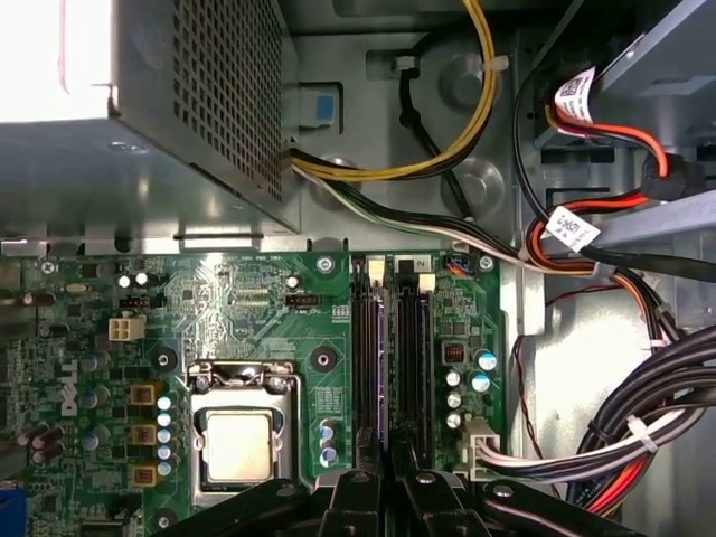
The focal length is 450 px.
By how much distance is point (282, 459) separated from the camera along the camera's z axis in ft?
0.645

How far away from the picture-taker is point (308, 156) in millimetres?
194

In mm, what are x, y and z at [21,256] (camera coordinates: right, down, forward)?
(-161, -9, 211)

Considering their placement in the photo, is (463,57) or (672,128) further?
(463,57)

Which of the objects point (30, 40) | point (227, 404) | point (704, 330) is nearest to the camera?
point (30, 40)

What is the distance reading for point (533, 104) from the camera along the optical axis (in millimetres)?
198

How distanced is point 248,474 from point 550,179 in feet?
0.632

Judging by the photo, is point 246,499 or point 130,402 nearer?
point 246,499

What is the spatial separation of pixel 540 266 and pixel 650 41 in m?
0.087

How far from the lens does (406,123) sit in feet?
0.702

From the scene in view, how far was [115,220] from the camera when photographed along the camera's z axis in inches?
6.44

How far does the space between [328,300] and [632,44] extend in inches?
5.63

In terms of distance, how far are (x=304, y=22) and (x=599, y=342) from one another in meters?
0.207

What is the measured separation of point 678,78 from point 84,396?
261 mm

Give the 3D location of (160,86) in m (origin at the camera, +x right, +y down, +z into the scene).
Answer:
(-0.035, -0.033, 0.078)

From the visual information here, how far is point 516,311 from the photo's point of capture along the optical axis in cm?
20.7

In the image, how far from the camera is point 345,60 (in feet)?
0.714

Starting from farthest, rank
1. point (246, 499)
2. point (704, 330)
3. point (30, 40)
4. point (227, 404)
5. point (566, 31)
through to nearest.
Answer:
point (227, 404)
point (566, 31)
point (704, 330)
point (246, 499)
point (30, 40)

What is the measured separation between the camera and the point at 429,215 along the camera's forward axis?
0.666 ft

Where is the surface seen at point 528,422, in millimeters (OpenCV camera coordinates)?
(79, 68, 203)

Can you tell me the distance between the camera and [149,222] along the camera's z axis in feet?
0.549

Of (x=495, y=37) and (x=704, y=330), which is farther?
(x=495, y=37)

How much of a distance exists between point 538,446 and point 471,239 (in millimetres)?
104
